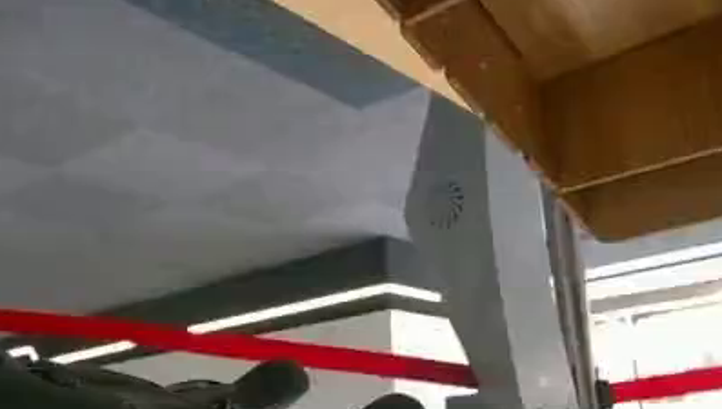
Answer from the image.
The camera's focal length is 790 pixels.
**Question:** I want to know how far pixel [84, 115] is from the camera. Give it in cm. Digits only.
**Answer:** 223.2

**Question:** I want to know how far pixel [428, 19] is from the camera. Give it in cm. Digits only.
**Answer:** 28.5

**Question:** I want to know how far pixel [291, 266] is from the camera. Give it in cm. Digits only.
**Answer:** 367.5

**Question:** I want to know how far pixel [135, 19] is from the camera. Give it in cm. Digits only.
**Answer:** 182.1

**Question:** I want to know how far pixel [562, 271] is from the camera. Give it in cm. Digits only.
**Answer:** 161.3

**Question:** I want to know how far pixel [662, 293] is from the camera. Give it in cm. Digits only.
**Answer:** 348.9

